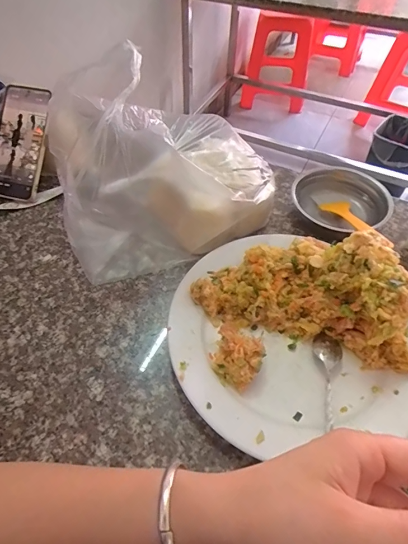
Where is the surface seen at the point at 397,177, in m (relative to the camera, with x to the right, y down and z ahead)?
(0.738, -0.366, 1.435)

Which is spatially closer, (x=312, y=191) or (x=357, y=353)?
(x=357, y=353)

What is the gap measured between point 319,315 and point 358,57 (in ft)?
8.446

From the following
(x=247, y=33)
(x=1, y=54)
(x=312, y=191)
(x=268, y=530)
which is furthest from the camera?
(x=247, y=33)

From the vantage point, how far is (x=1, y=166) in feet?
1.700

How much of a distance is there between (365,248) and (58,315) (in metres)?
0.326

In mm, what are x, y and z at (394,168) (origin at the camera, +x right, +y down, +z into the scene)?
(730, -400, 1434)

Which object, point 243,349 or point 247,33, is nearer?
point 243,349

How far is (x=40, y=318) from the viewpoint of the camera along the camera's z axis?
1.332ft

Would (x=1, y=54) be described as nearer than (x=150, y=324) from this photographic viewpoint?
No

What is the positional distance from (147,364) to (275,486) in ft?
0.679

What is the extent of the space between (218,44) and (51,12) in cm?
107.0

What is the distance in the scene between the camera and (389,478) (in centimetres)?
22.2

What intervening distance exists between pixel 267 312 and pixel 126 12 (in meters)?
1.282

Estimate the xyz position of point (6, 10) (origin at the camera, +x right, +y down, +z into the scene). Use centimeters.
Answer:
(-36.5, -48.2, 63.1)

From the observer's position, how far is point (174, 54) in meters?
1.383

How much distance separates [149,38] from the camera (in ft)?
4.160

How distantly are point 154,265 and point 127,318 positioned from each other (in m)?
0.076

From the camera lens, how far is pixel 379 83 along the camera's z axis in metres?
1.826

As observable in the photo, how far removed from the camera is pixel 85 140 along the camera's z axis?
0.382m

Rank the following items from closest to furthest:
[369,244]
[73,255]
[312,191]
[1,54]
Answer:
[369,244] < [73,255] < [312,191] < [1,54]

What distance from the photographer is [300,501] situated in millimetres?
181

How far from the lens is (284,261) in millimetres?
394
